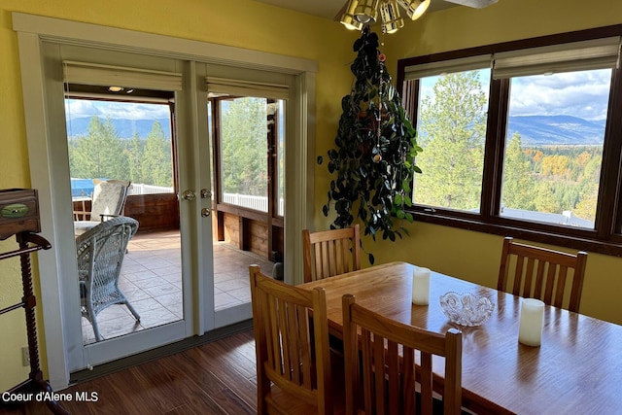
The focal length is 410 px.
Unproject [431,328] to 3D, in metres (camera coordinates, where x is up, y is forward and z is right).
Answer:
(-0.47, 1.58, 0.46)

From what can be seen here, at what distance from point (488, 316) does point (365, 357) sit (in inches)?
27.1

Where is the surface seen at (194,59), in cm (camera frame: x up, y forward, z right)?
(99, 275, -78)

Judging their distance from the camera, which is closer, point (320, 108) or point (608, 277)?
point (608, 277)

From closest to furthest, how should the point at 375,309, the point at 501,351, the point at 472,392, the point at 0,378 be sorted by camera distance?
the point at 472,392
the point at 501,351
the point at 375,309
the point at 0,378

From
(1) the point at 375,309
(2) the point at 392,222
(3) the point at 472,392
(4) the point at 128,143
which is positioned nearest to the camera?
(3) the point at 472,392

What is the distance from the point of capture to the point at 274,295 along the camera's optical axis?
1482mm

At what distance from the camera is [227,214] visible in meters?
3.25

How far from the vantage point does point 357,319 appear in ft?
4.08

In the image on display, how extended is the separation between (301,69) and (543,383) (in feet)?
8.77

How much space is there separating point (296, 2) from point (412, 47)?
102 cm

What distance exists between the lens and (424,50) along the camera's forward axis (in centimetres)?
327

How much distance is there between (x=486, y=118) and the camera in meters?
3.00

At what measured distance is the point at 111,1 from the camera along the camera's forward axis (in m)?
2.35

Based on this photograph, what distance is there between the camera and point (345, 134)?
326cm

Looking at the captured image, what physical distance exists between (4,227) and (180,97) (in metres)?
1.38

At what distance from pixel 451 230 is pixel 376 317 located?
2206 mm

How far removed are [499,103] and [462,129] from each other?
33cm

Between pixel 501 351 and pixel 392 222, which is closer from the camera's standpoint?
pixel 501 351

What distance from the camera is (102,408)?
2240mm

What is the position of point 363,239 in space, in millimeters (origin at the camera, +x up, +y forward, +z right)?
(-300, 3842, 496)

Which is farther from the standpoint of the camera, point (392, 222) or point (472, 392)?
point (392, 222)

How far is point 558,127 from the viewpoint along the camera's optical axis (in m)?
2.64
